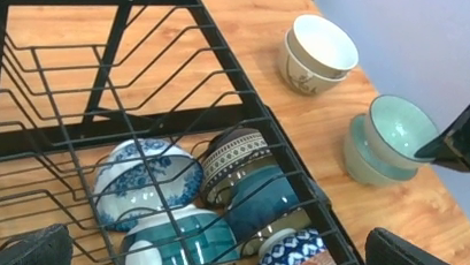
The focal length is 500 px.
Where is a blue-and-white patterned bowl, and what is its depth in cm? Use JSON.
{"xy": [125, 190], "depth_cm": 49.1}
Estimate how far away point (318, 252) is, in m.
0.478
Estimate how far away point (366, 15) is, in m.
0.963
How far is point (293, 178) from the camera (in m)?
0.347
